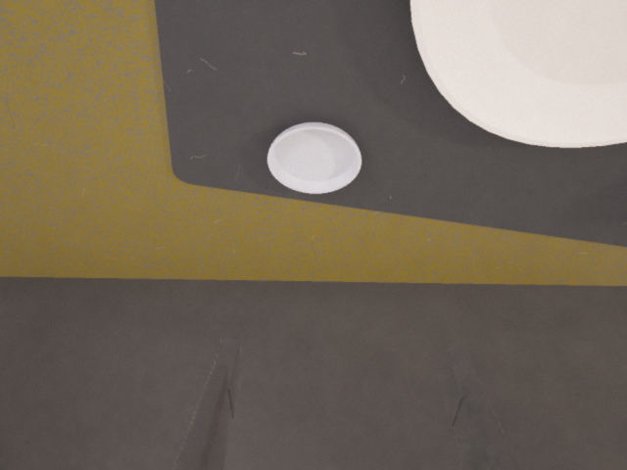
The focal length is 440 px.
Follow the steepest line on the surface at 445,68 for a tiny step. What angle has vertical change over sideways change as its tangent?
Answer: about 25 deg
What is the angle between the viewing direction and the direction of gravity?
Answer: about 55 deg
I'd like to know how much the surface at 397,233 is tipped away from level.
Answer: about 0 deg
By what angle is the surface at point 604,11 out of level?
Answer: about 0 deg
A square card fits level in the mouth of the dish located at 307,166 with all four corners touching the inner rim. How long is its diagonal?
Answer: about 2 inches
